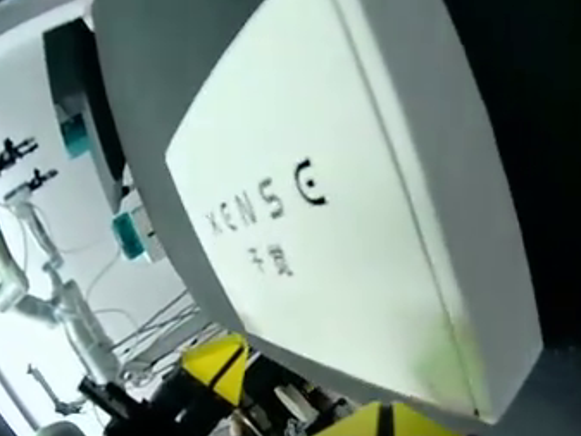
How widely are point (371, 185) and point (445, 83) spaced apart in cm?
3.3

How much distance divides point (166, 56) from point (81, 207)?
9.570ft

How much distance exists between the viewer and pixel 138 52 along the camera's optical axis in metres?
0.366

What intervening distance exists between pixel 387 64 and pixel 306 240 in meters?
0.069

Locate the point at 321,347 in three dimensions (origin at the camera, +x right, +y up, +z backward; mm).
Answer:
(13, -59, -159)

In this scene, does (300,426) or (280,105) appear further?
(300,426)

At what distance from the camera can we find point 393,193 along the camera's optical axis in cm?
8.3

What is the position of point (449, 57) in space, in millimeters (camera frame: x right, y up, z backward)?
(40, 45, -84)

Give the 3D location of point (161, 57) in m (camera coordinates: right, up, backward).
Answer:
(-0.130, 0.152, -0.305)

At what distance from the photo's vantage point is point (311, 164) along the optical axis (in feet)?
0.345

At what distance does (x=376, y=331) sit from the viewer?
0.376 ft

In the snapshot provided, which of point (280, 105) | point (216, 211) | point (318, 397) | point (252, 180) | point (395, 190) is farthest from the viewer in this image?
point (318, 397)

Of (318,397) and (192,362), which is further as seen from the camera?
(318,397)

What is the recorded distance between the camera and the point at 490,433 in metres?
0.147

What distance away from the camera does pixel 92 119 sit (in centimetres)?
114.7

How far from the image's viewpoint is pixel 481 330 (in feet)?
0.271

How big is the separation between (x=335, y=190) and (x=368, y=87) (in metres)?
0.033

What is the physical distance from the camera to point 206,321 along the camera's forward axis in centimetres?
181.3

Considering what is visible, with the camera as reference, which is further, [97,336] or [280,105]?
[97,336]

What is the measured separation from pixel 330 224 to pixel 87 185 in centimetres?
315.3

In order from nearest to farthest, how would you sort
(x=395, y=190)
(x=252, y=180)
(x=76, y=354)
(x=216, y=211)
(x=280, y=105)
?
1. (x=395, y=190)
2. (x=280, y=105)
3. (x=252, y=180)
4. (x=216, y=211)
5. (x=76, y=354)

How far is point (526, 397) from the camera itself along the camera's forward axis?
0.383ft

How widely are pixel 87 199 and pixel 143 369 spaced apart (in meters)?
1.740
